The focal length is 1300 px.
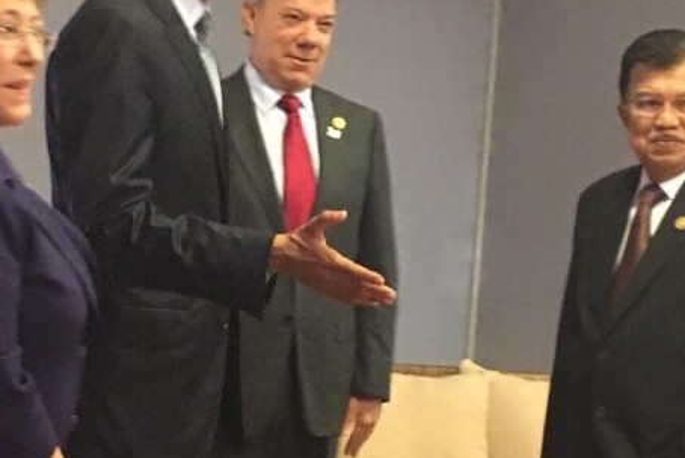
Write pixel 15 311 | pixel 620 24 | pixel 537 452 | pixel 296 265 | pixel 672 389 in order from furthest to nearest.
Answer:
pixel 620 24 > pixel 537 452 > pixel 672 389 > pixel 296 265 > pixel 15 311

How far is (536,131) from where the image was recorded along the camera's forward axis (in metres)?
4.20

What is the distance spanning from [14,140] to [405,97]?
122 cm

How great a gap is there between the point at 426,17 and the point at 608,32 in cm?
58

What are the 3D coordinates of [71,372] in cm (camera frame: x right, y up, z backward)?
(-34, -18, -165)

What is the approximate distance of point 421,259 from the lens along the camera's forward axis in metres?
4.25

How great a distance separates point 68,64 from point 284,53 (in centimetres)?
51

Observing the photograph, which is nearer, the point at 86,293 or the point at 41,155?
the point at 86,293

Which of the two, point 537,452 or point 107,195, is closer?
point 107,195

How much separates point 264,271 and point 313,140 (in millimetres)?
574

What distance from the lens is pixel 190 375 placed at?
192 centimetres

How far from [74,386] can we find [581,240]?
1.08 meters

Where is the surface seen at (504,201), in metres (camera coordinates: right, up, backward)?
(0.53, 0.09, -4.26)

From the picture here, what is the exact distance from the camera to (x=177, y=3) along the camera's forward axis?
193 cm

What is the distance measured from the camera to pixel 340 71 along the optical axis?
412 cm

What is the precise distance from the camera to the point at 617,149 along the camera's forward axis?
4051 mm

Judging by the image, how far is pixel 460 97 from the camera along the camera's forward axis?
4.26 metres

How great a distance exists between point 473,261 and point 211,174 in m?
2.46

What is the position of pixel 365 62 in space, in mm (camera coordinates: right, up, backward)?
(75, 527, -4139)

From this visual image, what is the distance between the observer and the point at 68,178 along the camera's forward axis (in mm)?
1868

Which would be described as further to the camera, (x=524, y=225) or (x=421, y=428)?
(x=524, y=225)

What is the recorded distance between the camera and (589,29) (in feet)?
13.4

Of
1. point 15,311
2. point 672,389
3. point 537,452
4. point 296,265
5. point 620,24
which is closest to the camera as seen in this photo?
point 15,311
